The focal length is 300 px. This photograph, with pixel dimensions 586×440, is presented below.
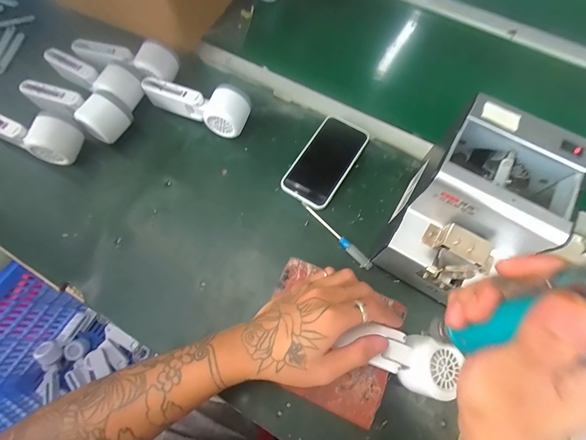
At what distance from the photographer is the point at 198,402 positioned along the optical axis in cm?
27.5

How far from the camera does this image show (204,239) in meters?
0.448

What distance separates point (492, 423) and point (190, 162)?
1.417 feet

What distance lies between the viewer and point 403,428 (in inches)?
13.02

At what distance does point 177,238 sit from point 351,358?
11.31 inches

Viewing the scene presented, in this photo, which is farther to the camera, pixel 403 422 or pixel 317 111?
pixel 317 111

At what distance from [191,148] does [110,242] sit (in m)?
0.174

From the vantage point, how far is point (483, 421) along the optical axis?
0.573ft

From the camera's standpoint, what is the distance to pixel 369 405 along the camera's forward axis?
304 millimetres

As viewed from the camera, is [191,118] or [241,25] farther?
[241,25]

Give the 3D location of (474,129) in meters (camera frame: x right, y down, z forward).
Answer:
(0.190, -0.095, 0.315)

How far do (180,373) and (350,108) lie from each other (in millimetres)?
432

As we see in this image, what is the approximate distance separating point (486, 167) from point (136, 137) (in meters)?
0.497

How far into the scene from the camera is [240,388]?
341 millimetres

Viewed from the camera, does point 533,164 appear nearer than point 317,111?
Yes

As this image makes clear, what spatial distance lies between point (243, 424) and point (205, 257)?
0.279 metres

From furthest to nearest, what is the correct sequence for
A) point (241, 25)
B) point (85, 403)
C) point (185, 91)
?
point (241, 25), point (185, 91), point (85, 403)

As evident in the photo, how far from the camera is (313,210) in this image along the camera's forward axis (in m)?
0.414

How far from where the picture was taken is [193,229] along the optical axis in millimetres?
440

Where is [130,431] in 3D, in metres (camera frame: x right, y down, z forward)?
(-0.142, 0.185, 0.263)

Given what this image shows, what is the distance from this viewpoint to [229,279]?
46.6cm

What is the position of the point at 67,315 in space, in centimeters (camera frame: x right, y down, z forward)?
(-73.6, 31.2, 98.3)

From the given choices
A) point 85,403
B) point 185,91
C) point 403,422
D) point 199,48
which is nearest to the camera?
point 85,403
